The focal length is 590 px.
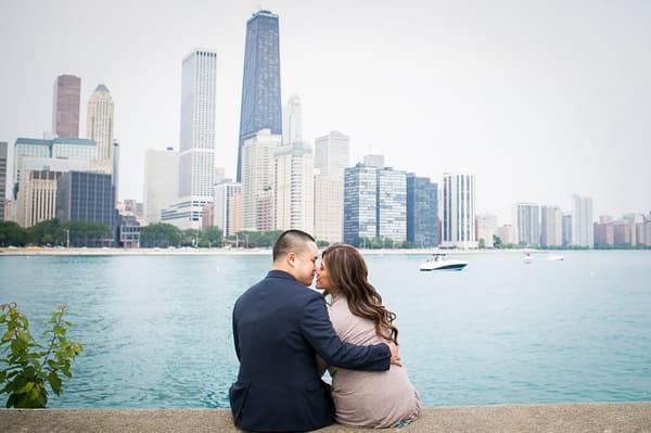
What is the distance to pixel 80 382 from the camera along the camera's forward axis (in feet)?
42.6

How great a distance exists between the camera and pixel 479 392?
13.4 metres

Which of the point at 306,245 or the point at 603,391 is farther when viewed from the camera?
the point at 603,391

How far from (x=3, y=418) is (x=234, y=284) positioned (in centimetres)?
4217

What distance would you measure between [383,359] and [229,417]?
3.70ft

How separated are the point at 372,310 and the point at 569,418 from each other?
4.93ft

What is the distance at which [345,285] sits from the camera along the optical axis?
3.58 meters

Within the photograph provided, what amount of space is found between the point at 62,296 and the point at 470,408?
33099mm

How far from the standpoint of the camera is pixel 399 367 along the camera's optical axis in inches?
145

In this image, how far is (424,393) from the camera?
43.1 ft

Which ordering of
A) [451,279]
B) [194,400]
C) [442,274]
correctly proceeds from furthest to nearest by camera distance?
[442,274] > [451,279] > [194,400]

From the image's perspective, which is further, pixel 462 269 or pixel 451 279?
pixel 462 269

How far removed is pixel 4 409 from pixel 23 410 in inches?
5.4

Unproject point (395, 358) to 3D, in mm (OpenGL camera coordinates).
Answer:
(432, -878, -3615)

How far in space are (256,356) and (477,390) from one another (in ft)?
37.5

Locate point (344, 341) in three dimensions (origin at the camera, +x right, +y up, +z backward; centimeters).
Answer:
(11, -75, -353)

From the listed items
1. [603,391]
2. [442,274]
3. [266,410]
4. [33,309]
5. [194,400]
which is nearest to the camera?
[266,410]

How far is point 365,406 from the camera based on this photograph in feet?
11.7

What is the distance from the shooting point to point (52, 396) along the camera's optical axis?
39.4 feet

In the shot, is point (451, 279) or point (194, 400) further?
point (451, 279)

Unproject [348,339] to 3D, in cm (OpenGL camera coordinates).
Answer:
(14, -75, -357)

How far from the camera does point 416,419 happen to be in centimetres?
376

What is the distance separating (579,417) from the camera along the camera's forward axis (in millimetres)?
3816
